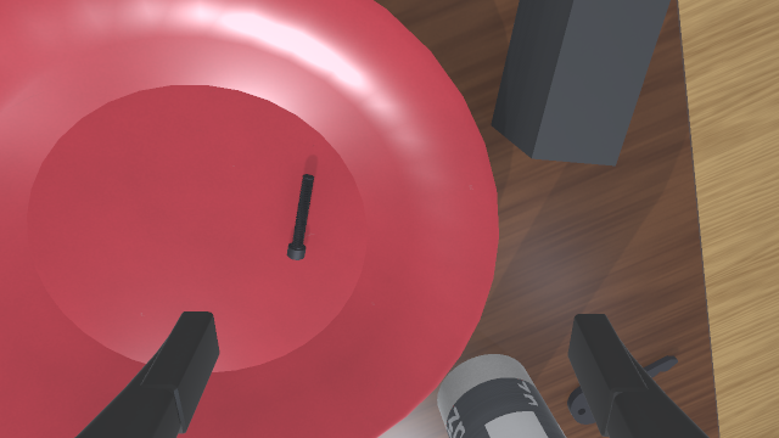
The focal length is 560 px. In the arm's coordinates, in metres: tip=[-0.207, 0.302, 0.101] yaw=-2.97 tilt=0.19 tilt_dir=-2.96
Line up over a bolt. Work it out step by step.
Bolt: at (301, 220)
Where the gripper would land: (346, 184)
Error right in the image ≈ -0.017 m
Error up in the image ≈ -0.010 m
Image right, in the arm's axes = (cos(yaw), sin(yaw)) = (cos(-2.97), sin(-2.97)) = (-0.985, -0.171)
Image up, in the arm's axes = (-sin(yaw), cos(yaw)) = (0.171, -0.985)
Move = error right × image right + error up × image up = -0.017 × (-0.985, -0.171) + (-0.010) × (0.171, -0.985) = (0.015, 0.013) m
Target = tip + move = (-0.207, 0.302) + (0.015, 0.013) = (-0.192, 0.315) m
Distance to move = √(0.015² + 0.013²) = 0.01985 m
Lined up before moving (within 0.02 m)? 0.01985 < 0.02, so yes
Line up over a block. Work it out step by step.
Block: at (576, 76)
Where the gripper would land: (346, 184)
Error right in the image ≈ 0.061 m
Error up in the image ≈ 0.040 m
Image right, in the arm's axes = (cos(yaw), sin(yaw)) = (cos(-2.97), sin(-2.97)) = (-0.985, -0.171)
Image up, in the arm's axes = (-sin(yaw), cos(yaw)) = (0.171, -0.985)
Move = error right × image right + error up × image up = 0.061 × (-0.985, -0.171) + 0.040 × (0.171, -0.985) = (-0.053, -0.050) m
Target = tip + move = (-0.207, 0.302) + (-0.053, -0.050) = (-0.260, 0.252) m
Distance to move = √((-0.053)² + (-0.050)²) = 0.073 m
Lined up before moving (within 0.02 m)? 0.073 ≥ 0.02, so no
